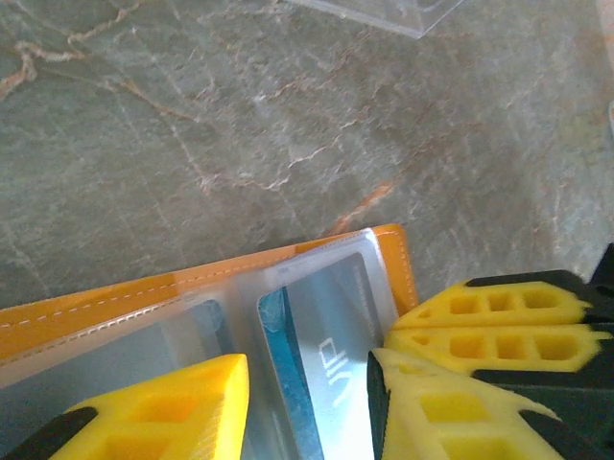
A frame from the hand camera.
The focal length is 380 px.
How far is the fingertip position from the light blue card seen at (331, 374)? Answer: 3.3 centimetres
